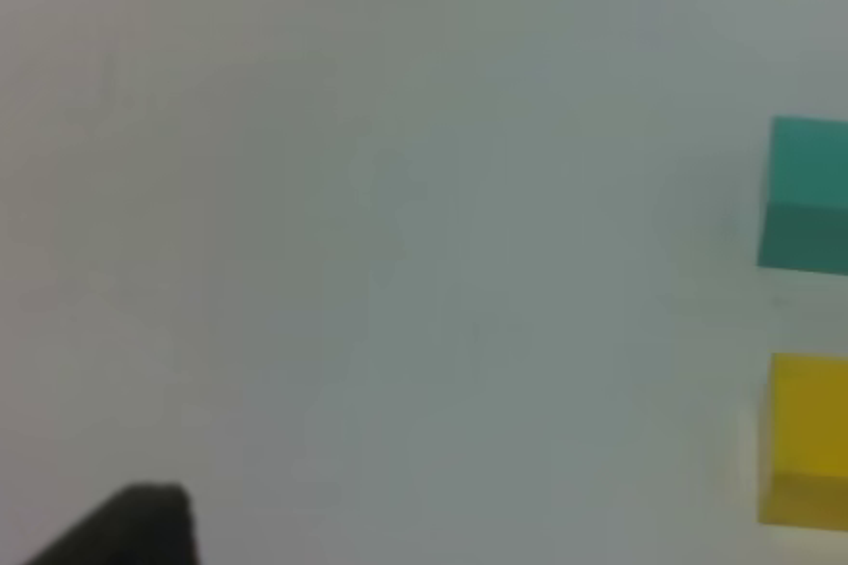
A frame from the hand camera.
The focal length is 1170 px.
**Does moving the teal-green plain cube at (827, 162) to the image centre require decreasing its x-coordinate?**
yes

**If you cropped rows off the bottom of the photo one at a time, which of the teal-green plain cube at (827, 162) or the yellow cube at (835, 427) would disappear first?**
the yellow cube

**Splitting the photo into two halves along a vertical line through the gripper, is the yellow cube at (835, 427) found in the right or left part?**
right

**For the quickest grab of the teal-green plain cube at (827, 162), should the gripper parked at the left or right edge of the picture be used?**
right

**Reading the camera's view from left to right, is the gripper reached before the yellow cube at (835, 427)?**
yes

